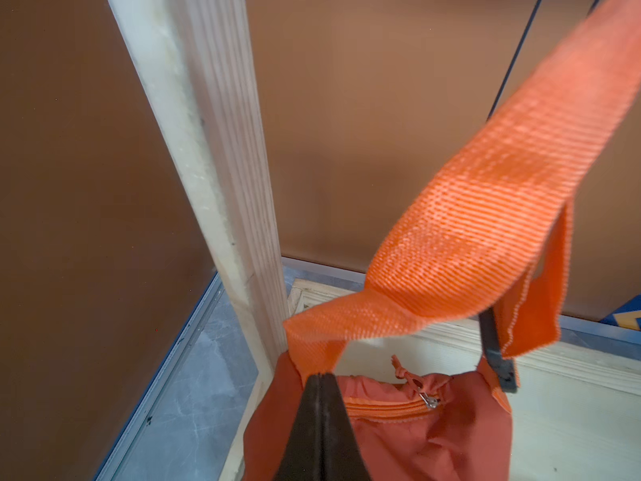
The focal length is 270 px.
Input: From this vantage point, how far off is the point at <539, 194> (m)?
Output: 0.063 m
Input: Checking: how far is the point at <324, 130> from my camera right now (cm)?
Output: 30.9 cm
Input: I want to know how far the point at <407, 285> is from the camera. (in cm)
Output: 8.7 cm
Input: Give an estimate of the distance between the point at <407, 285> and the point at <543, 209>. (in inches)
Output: 1.6 in
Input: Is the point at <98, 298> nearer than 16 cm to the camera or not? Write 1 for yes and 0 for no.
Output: 0
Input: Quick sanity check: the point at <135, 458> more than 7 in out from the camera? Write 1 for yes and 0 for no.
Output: 1
